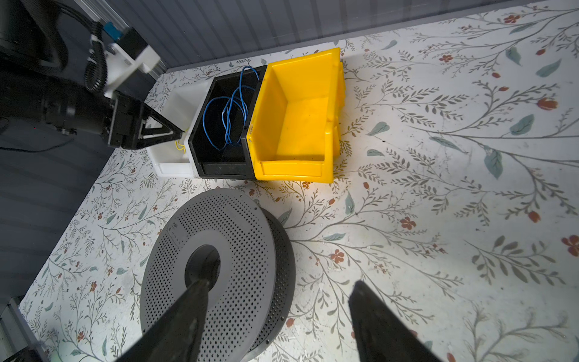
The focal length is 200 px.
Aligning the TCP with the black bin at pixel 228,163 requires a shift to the left.
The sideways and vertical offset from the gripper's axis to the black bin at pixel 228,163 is 8 centimetres left and 5 centimetres down.
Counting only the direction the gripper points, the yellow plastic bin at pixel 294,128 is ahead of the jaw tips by 30 centimetres.
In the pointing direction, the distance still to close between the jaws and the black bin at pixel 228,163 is 25 centimetres.
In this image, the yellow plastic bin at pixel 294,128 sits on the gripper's right.
